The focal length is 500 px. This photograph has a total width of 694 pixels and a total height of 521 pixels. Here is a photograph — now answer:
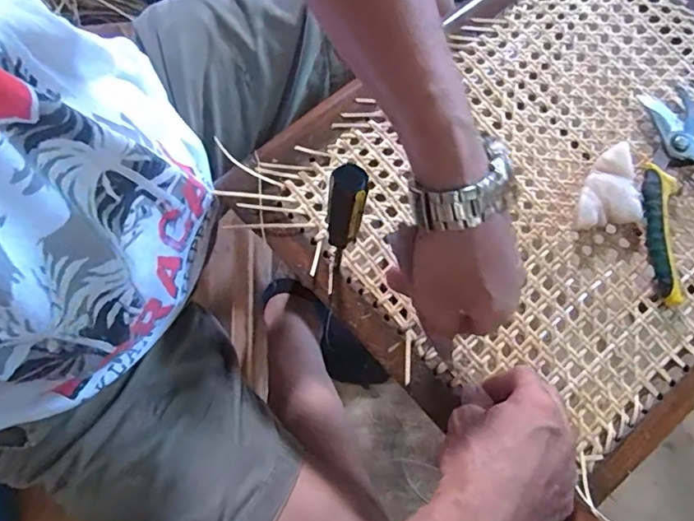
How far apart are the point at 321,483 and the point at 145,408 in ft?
0.55

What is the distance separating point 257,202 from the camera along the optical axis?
1.446 feet

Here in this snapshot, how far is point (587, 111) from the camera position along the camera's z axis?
43.6cm

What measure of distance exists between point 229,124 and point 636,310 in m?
0.42

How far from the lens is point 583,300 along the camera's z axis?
397mm

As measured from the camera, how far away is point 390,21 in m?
0.26

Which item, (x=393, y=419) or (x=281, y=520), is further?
(x=393, y=419)

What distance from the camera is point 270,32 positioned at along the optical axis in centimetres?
50.9

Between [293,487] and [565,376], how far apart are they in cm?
25.4

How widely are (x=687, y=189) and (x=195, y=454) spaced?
1.556 ft

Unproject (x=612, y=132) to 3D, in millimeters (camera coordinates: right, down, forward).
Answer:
(240, -115, 431)

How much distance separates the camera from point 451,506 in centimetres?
25.9

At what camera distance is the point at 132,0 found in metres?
0.79

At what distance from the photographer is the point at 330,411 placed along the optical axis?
0.58 meters

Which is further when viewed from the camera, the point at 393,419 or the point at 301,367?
the point at 393,419

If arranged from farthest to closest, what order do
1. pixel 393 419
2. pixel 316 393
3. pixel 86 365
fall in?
pixel 393 419 → pixel 316 393 → pixel 86 365

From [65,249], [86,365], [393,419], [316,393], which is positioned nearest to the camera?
[65,249]

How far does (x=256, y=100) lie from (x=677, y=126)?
1.308 ft

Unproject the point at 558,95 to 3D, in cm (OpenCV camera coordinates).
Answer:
(19.4, -15.0, 44.2)

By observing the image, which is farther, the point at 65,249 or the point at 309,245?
the point at 309,245

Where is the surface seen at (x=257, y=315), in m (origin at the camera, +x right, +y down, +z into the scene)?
(-0.132, 0.084, 0.777)

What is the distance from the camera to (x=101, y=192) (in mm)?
332

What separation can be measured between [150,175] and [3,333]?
5.07 inches
